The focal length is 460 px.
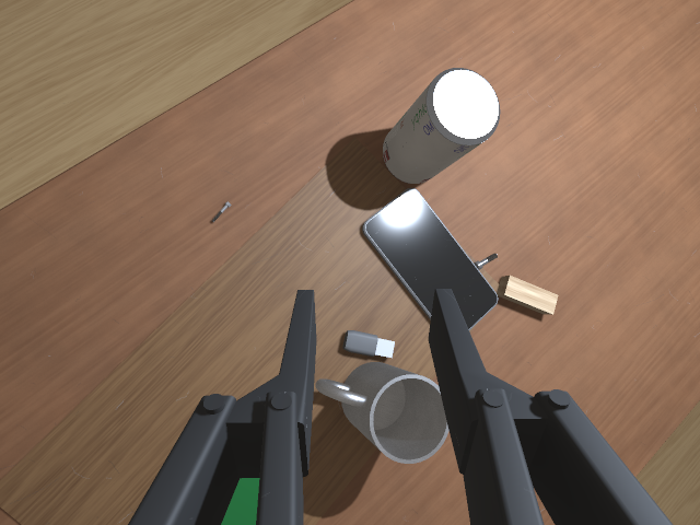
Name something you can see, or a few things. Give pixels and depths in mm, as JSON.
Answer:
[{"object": "bolt", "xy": [221, 211], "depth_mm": 431}, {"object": "plug", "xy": [368, 345], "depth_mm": 440}, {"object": "can", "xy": [442, 126], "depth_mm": 361}, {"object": "phone", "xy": [428, 256], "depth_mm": 469}, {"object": "mug", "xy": [396, 412], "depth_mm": 447}, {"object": "block", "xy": [527, 294], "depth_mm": 483}]

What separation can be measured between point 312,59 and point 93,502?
45.6cm

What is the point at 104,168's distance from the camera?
0.414m

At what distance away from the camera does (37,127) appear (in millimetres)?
1122

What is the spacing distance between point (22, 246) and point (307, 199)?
25.2 cm

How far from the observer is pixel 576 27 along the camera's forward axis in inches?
22.08

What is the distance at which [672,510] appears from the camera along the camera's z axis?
143.9 centimetres

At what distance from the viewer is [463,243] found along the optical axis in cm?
49.2

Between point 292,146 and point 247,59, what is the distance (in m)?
0.953

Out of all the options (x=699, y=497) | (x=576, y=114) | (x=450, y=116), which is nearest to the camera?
(x=450, y=116)

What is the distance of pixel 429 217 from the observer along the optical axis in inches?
18.66

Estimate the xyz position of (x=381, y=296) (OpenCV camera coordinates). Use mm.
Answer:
(32, 35, 461)

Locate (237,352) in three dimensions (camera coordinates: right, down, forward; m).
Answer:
(-0.104, 0.083, 0.422)

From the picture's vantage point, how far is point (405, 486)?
44.8cm

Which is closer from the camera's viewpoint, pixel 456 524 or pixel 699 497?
pixel 456 524

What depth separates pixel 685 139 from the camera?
0.583 meters

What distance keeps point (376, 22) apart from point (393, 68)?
54mm

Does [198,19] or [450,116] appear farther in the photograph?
[198,19]
